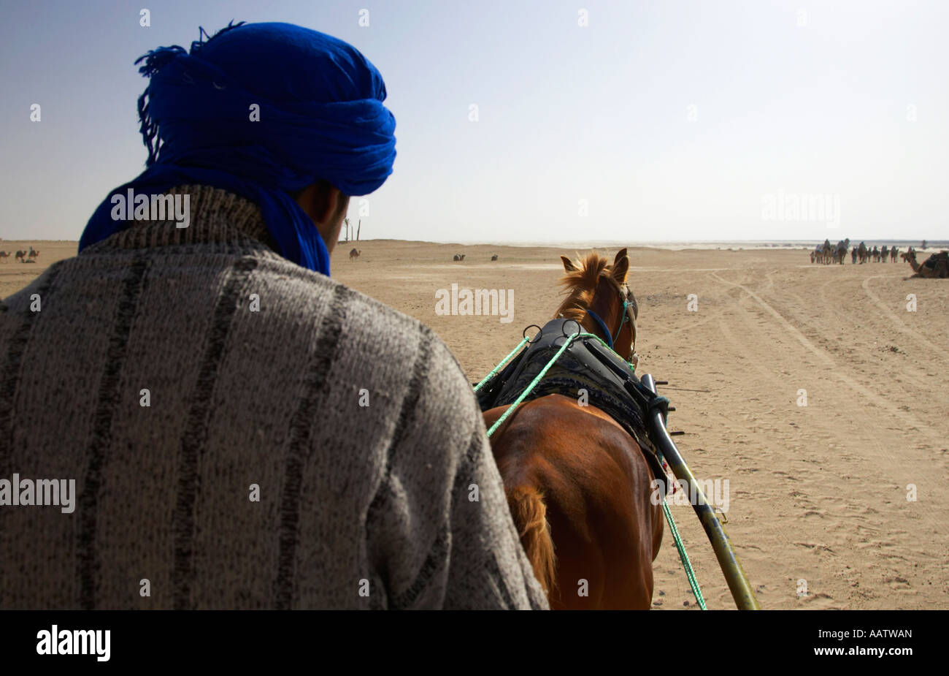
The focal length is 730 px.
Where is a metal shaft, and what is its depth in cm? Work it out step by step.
Position in the image: (703, 510)
Endpoints: (641, 379), (752, 609)
Apparent span = √((752 − 641)² + (609 − 379)²) = 255 px
True span ≈ 78.3 cm
Distance = focal length × true span / apparent span = 730 × 78.3 / 255 = 224.2 cm
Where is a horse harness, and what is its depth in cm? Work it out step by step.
Position in the image: (579, 381)
Endpoints: (517, 356), (663, 413)
Apparent span = √((663 − 517)² + (413 − 356)²) = 157 px
True span ≈ 56.5 cm
Distance = focal length × true span / apparent span = 730 × 56.5 / 157 = 262.7 cm
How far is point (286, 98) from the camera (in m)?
1.131
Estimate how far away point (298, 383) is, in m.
0.946
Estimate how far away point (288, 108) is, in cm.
113.0
